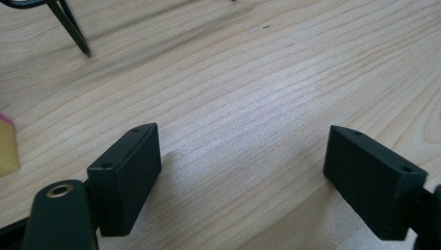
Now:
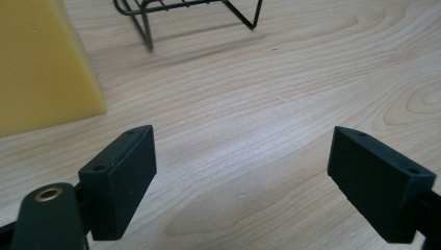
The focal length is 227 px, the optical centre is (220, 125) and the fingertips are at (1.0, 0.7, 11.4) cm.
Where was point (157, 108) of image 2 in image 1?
[97, 150]
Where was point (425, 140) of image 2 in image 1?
out of view
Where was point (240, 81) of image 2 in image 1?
[220, 86]
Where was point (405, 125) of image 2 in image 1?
out of view
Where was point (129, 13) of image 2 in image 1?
[25, 4]
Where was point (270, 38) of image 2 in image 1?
[261, 9]
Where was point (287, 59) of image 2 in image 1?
[287, 40]
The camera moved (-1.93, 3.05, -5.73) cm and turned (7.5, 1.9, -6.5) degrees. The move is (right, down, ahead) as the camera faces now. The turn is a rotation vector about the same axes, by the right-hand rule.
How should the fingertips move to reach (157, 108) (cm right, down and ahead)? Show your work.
In image 1: (97, 150)
Lens distortion: small
Without the rotation = (97, 150) rotated by (-7.5, -1.9, 6.5) degrees = (81, 166)
Shift in x = 81 - 157 = -76 px
Pixels from centre = 81 - 220 = -139 px
Depth = (focal length · move right - pixels from centre · move ahead) / shift = (227 · (-1.93) - (-139) · (-5.73)) / (-76) = (-438.11 - 796.47) / (-76) = -1234.58 / (-76) = 16.2 cm
Right of the camera = (x - centre x) · depth / focal length = (157 - 220) · 16.2 / 227 = -4.5 cm
Down from the camera = (y - centre y) · depth / focal length = (108 - 125) · 16.2 / 227 = -1.2 cm
From the fingertips = (right, down, depth) - fingertips = (-4.5, -1.2, 16.2) - (1.0, 0.7, 11.4) = (-5.5, -1.9, 4.8) cm
Would closing now pinch that exact spot? no
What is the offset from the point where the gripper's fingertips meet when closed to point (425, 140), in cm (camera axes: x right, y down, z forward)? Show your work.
In image 1: out of view, so can't triangulate
Depth ≈ 16.8 cm
Right of the camera ≈ 15.4 cm
Down from the camera ≈ 1.1 cm
From the fingertips = (right, down, depth) - fingertips = (15.4, 1.1, 16.8) - (1.0, 0.7, 11.4) = (14.4, 0.4, 5.4) cm
Would closing now pinch that exact spot? no
